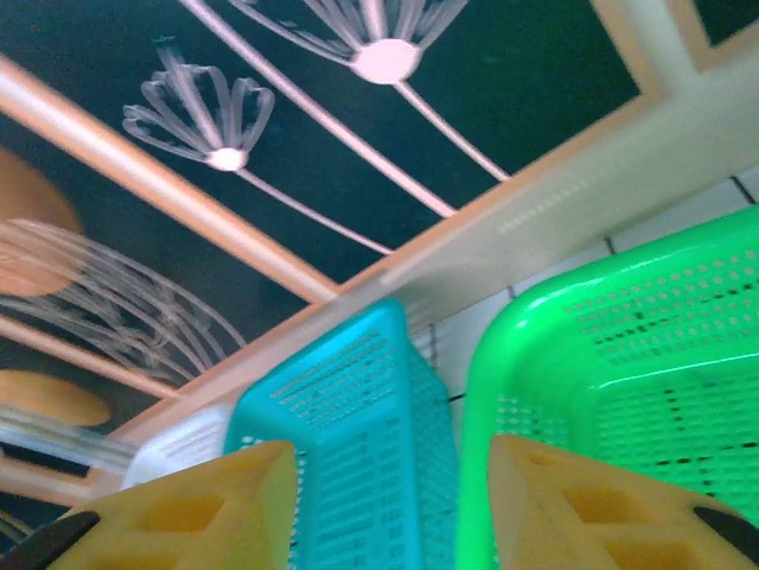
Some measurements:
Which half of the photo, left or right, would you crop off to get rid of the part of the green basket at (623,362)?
right

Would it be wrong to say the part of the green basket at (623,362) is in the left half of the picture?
yes

